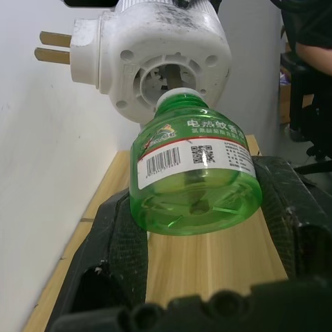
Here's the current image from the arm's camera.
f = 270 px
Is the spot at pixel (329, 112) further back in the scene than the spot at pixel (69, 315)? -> yep
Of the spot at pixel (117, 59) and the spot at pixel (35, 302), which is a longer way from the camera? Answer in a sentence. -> In this photo, of the spot at pixel (117, 59) and the spot at pixel (35, 302), the more distant one is the spot at pixel (35, 302).
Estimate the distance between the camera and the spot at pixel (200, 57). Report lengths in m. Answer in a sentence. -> The camera depth at the spot at pixel (200, 57) is 0.115 metres.
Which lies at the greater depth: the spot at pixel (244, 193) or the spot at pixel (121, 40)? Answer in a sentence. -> Comparing the spot at pixel (244, 193) with the spot at pixel (121, 40), the object at greater depth is the spot at pixel (121, 40).
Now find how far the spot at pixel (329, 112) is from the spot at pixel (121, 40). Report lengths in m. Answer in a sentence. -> The 3D distance between the spot at pixel (121, 40) and the spot at pixel (329, 112) comes to 0.987 metres.
